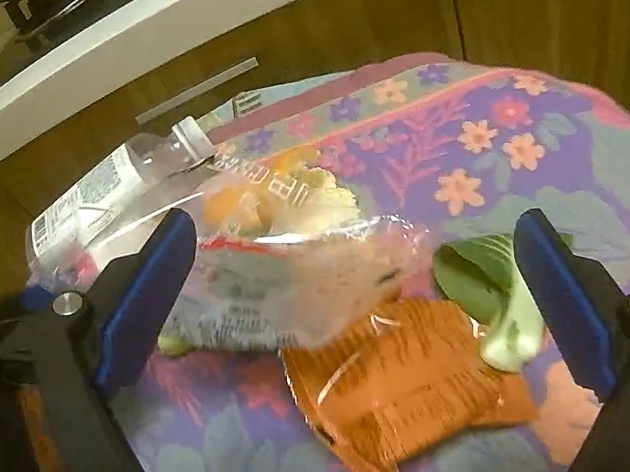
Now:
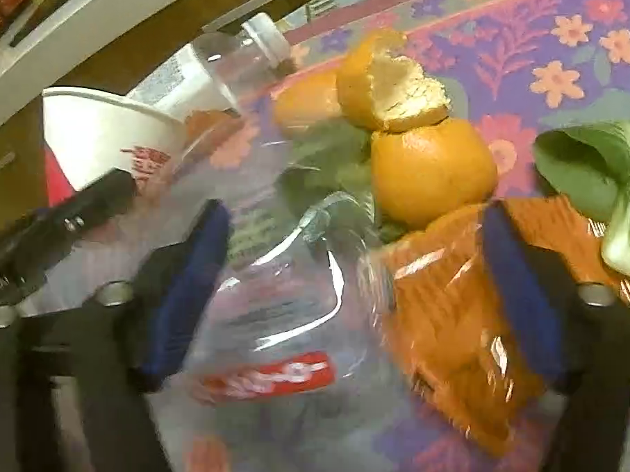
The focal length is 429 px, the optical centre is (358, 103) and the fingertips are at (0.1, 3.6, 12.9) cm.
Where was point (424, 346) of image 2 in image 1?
[327, 406]
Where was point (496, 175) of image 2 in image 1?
[399, 277]
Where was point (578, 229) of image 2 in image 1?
[466, 329]
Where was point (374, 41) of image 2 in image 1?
[291, 153]
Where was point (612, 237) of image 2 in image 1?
[490, 339]
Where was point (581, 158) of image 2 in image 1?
[469, 272]
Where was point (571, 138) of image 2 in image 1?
[459, 255]
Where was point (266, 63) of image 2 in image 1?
[193, 163]
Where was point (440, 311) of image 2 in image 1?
[342, 379]
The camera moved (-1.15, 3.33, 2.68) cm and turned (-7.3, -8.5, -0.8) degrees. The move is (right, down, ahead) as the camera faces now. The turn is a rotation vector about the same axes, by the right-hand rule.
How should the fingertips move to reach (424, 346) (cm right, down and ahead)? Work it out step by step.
Match in image 1: (327, 406)
Lens distortion: too large to triangulate
Depth: about 11.1 cm
Right of the camera: about 2.0 cm
Down from the camera: about 7.2 cm
Offset = (right, down, depth) - fingertips = (2.0, 7.2, 11.1) - (0.1, 3.6, 12.9) = (1.9, 3.6, -1.8) cm
Is that point where the fingertips would close? no
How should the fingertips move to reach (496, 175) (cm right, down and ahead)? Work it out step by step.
Match in image 1: (399, 277)
Lens distortion: too large to triangulate
Depth: about 18.7 cm
Right of the camera: about 6.3 cm
Down from the camera: about 3.3 cm
Offset = (right, down, depth) - fingertips = (6.3, 3.3, 18.7) - (0.1, 3.6, 12.9) = (6.2, -0.3, 5.8) cm
Is that point where the fingertips would close? no
